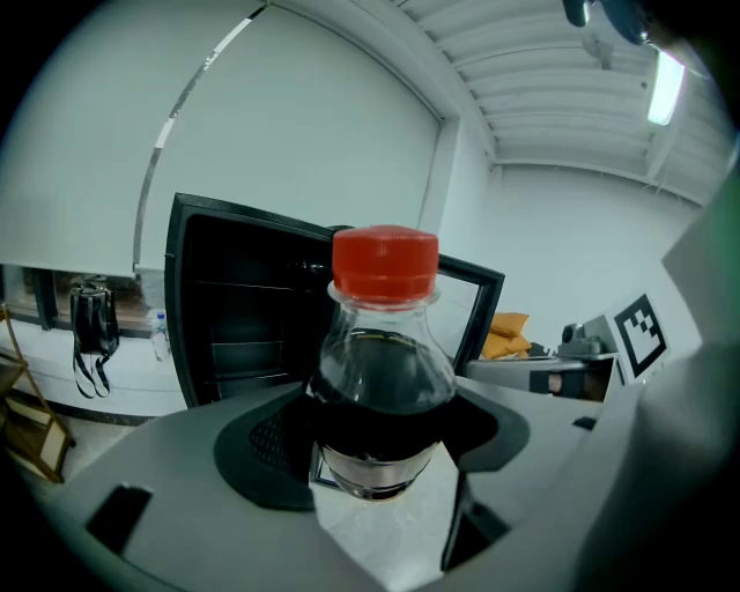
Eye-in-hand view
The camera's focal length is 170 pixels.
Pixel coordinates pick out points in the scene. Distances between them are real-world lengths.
The distance separating point (356, 177) and point (474, 150) is roughly 5 feet.
The distance separating point (443, 208) and point (486, 345) is roughly 4 feet.
The distance separating point (405, 179) and point (516, 272) is roughly 5 feet.
The camera depth at point (356, 177) is 3 feet.
From the viewpoint of this photo, point (443, 208) is 4 feet away.
Point (516, 272) appears at a camera distance of 5 feet.
The photo places point (474, 150) at a depth of 4 feet.
From the lens, point (405, 179) is about 4 feet away.
